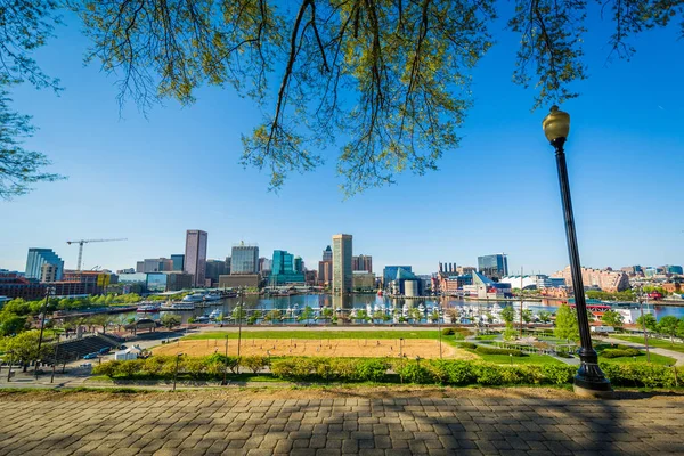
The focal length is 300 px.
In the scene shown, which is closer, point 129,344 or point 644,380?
point 644,380

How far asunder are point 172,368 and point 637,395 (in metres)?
14.9

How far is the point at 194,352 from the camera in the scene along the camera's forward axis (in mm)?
22453

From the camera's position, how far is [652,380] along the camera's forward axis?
792 centimetres

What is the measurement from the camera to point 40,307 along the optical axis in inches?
1804

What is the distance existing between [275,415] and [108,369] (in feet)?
47.5

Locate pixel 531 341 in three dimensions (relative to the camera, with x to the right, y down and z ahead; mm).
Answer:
(15724, 9397, 24984)

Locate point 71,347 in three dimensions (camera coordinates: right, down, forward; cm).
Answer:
(-1951, 859, 2173)

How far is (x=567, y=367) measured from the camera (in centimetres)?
823

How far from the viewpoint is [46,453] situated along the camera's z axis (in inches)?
95.7

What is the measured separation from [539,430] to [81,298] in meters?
92.0

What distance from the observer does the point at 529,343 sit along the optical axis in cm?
2417

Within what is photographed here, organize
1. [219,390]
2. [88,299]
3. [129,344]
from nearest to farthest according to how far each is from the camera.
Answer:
[219,390] → [129,344] → [88,299]

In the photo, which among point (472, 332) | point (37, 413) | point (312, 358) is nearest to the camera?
point (37, 413)

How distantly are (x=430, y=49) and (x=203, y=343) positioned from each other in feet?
93.0

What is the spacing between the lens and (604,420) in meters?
2.98

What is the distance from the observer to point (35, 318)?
144 ft

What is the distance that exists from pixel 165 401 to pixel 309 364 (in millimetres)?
9287

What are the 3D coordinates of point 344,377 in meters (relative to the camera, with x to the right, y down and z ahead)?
(0.11, 5.90, 11.87)

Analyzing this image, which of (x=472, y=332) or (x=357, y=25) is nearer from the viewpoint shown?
(x=357, y=25)

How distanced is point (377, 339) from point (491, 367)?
62.1ft

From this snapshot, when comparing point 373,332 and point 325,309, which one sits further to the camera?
point 325,309

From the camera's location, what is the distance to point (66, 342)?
71.5 ft
